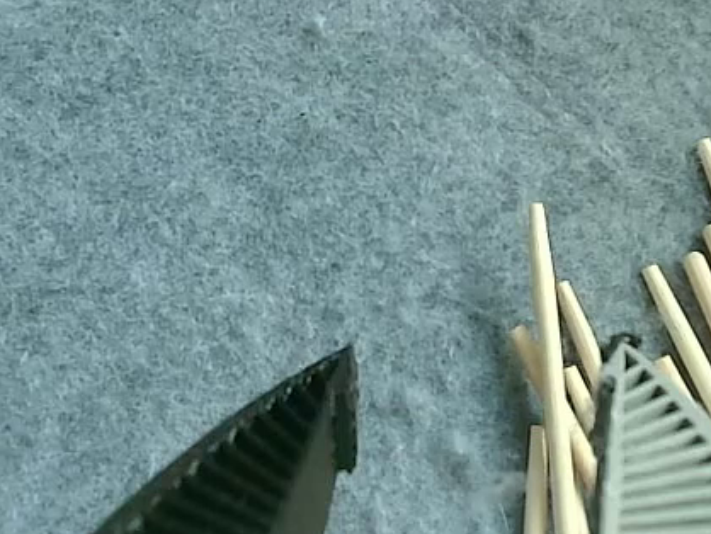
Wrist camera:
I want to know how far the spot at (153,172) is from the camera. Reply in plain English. It's 0.207m away.
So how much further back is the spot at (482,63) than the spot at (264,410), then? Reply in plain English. Something like 0.103m.
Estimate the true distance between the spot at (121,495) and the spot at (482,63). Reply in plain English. The distance is about 0.149m.
